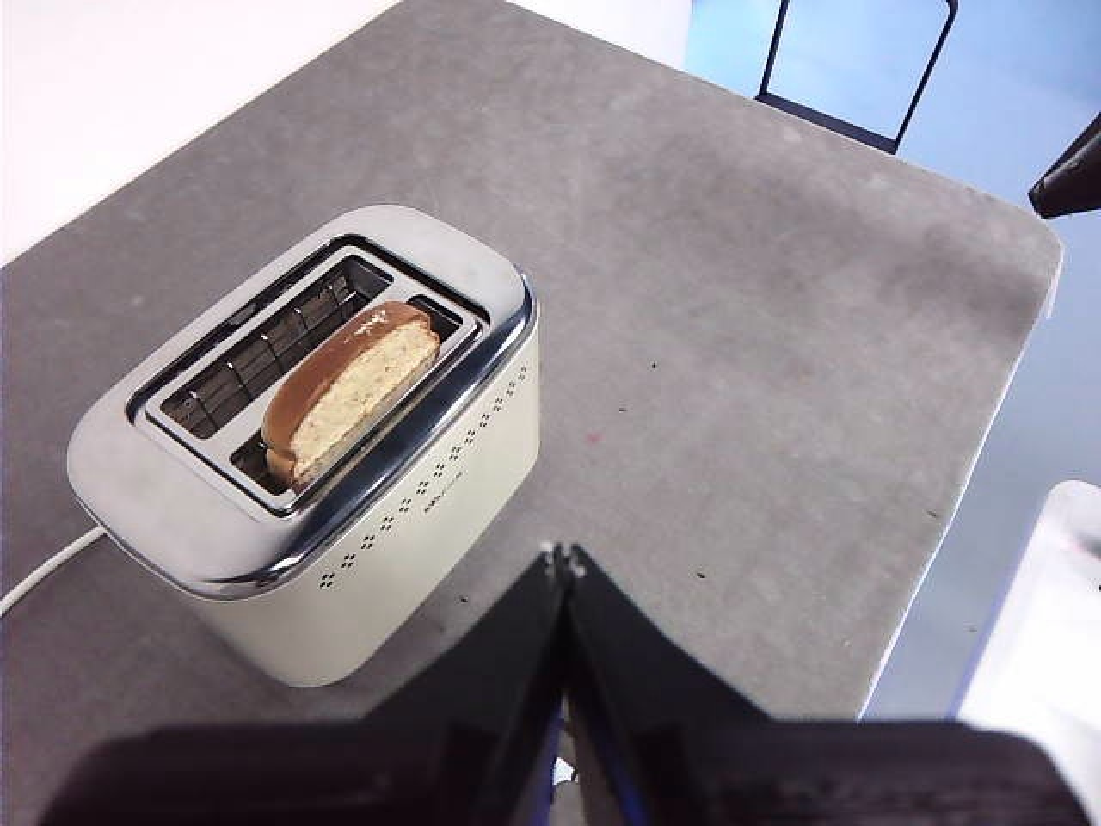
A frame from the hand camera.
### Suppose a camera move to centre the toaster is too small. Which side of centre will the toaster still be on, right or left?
left

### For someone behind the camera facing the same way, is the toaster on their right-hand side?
no

